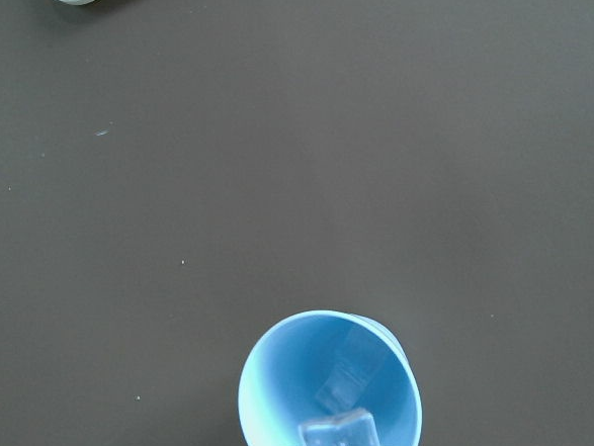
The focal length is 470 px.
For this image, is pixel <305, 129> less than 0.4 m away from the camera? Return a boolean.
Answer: true
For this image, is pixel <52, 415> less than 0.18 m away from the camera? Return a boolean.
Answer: false
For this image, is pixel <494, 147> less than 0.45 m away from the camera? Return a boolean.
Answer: true
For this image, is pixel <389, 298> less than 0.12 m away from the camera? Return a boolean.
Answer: false
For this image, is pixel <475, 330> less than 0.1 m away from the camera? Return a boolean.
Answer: false
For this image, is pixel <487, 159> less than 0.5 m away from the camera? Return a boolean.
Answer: true
